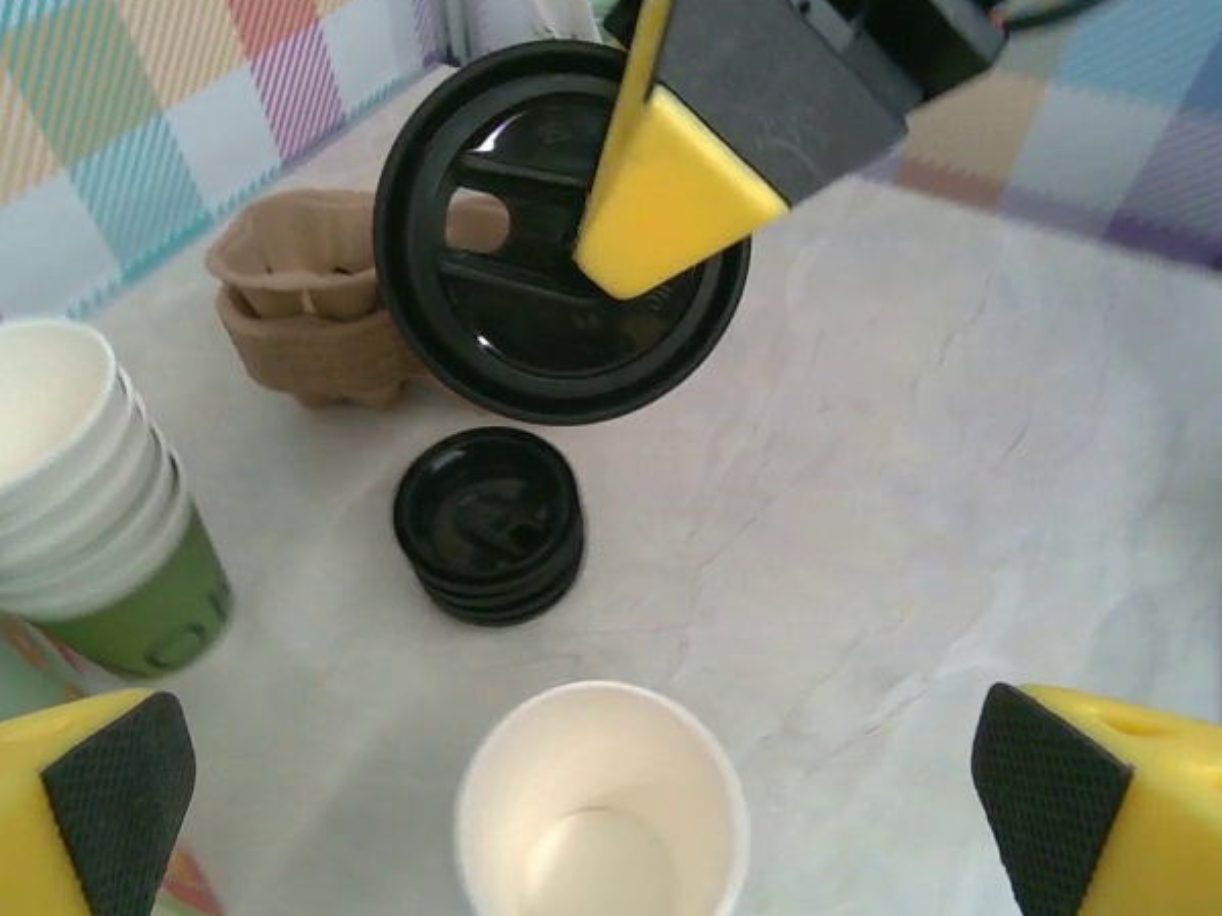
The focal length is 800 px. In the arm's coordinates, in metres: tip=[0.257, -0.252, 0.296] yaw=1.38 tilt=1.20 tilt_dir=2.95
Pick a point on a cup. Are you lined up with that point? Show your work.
Cup: pixel (600, 815)
Where the gripper would land if lowered straight down: below the picture
Gap right in the picture ≈ 0.009 m
Gap up in the picture ≈ 0.074 m
Picture right, in the arm's axes = (cos(yaw), sin(yaw)) = (cos(1.38), sin(1.38)) = (0.190, 0.982)
Picture up, in the arm's axes = (-sin(yaw), cos(yaw)) = (-0.982, 0.190)
Move = gap right * picture right + gap up * picture up = 0.009 * (0.190, 0.982) + 0.074 * (-0.982, 0.190) = (-0.071, 0.023) m
Goal = tip + move = (0.257, -0.252) + (-0.071, 0.023) = (0.186, -0.229) m
Length of the move = sqrt((-0.071)^2 + 0.023^2) = 0.075 m
Lined up (within 0.02 m)? 0.075 >= 0.02, so no
